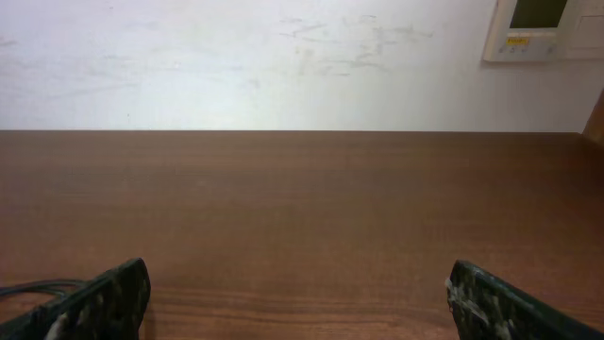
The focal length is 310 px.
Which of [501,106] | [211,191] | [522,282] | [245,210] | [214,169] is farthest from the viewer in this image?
[501,106]

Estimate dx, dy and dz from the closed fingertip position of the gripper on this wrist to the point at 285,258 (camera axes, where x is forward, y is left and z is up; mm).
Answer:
(234, 15, -61)

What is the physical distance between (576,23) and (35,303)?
2.707ft

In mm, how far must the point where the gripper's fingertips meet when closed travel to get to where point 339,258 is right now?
245

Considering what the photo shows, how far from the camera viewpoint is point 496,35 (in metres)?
0.52

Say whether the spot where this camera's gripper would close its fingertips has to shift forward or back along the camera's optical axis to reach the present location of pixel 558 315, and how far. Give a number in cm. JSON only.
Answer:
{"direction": "back", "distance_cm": 3.4}

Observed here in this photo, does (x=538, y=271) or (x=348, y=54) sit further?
(x=348, y=54)

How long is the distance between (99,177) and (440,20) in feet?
2.01

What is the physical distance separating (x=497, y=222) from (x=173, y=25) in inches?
22.91

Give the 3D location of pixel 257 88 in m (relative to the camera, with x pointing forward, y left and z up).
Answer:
(0.582, 0.080, 0.153)

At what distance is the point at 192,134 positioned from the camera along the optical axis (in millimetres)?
613

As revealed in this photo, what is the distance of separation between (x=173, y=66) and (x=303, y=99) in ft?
0.82

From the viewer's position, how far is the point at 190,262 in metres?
0.32

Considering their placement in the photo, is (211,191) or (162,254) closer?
(162,254)

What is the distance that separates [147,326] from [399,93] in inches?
20.94

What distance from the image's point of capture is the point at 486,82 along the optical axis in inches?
22.33

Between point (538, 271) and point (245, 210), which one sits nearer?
point (538, 271)

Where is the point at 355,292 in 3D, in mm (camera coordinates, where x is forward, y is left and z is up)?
(291, -53, -117)

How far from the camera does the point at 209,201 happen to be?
419mm

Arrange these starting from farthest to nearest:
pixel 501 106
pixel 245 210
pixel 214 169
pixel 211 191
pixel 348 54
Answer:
pixel 501 106 > pixel 348 54 > pixel 214 169 > pixel 211 191 > pixel 245 210

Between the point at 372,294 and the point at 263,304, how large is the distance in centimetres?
10.2

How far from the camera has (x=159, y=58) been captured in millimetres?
557

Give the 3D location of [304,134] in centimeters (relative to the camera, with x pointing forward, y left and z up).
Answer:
(61.0, -0.9, 6.8)

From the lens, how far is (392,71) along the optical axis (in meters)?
0.56

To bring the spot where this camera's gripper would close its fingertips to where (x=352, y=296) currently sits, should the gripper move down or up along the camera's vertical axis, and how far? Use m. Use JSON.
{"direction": "down", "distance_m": 0.085}

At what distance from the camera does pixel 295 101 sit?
1.946ft

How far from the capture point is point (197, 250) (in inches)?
13.35
